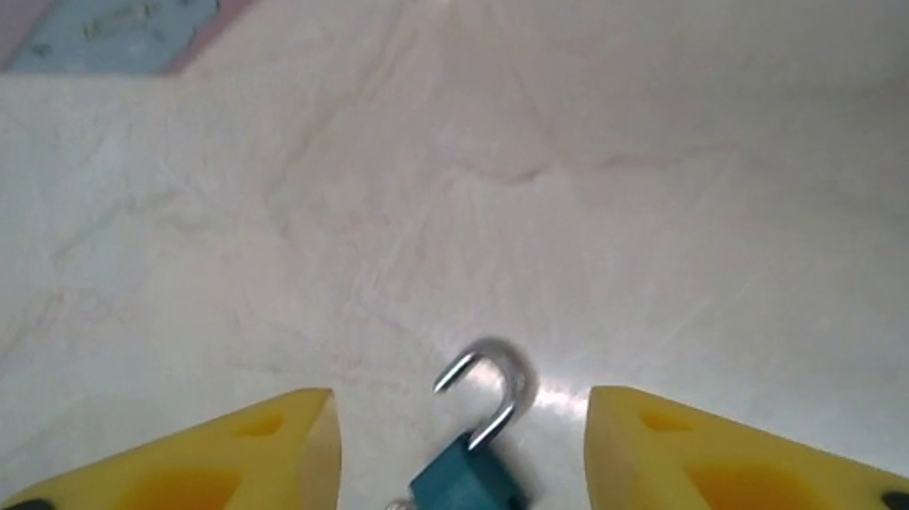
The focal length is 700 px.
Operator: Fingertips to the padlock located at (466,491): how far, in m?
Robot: 0.090
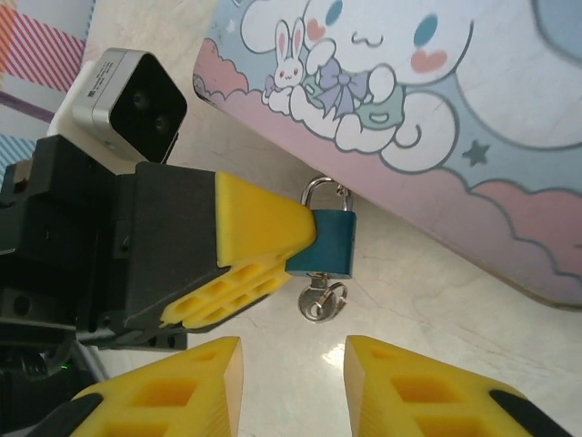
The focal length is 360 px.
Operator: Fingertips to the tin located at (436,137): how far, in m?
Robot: 0.067
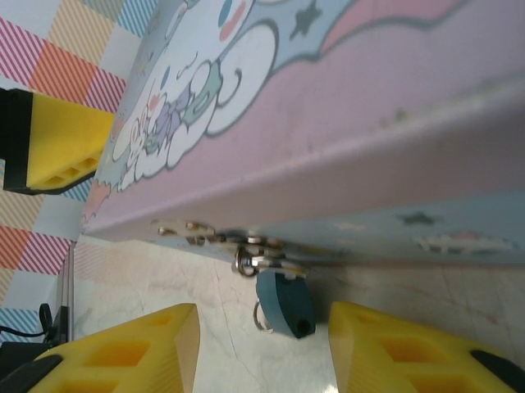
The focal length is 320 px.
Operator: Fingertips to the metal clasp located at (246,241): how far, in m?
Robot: 0.025
